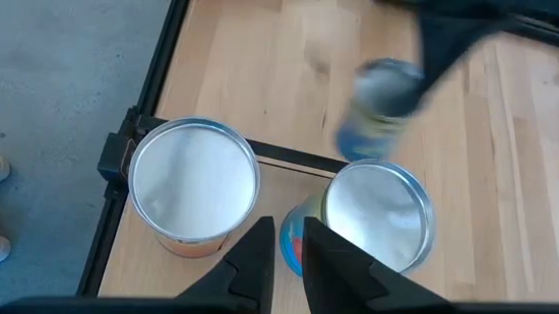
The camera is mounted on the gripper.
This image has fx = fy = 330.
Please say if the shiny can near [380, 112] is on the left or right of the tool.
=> right
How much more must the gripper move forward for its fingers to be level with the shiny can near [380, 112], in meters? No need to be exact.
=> 0.21
